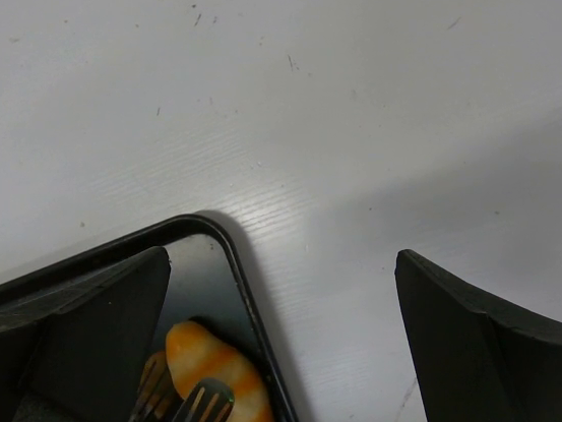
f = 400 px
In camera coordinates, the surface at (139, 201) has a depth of 33.7 centimeters.
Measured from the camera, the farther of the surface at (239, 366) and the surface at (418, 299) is the surface at (239, 366).
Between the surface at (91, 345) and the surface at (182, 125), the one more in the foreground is the surface at (91, 345).
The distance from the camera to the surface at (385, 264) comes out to 30.0 centimeters.
